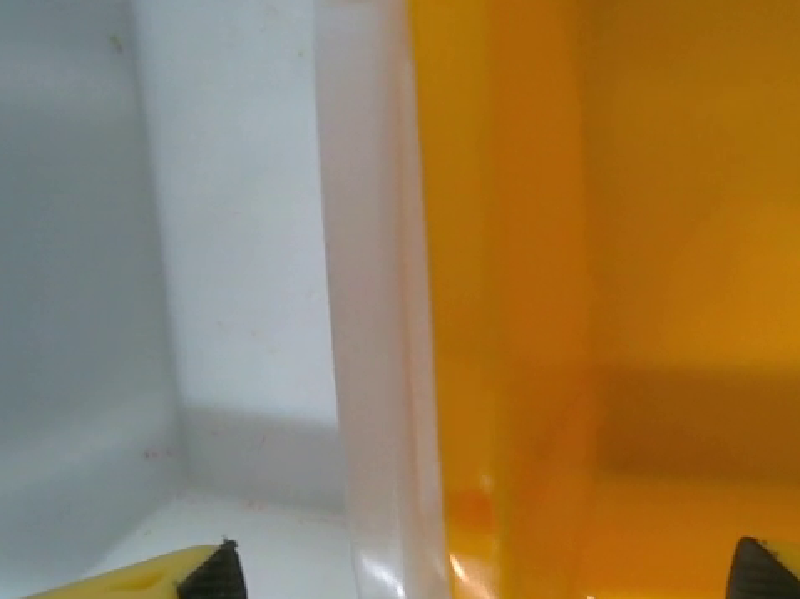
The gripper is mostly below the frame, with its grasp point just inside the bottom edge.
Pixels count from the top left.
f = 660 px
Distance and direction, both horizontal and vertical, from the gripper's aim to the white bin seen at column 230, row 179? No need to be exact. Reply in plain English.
You'd go 7 cm left and 3 cm up.
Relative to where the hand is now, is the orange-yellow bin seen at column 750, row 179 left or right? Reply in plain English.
Right, that's it.
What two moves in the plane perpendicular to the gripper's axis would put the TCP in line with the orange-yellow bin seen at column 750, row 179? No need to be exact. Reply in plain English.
The gripper should go 6 cm right and 4 cm up.
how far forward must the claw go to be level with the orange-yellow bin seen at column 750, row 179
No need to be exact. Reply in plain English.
7 cm along the approach axis.
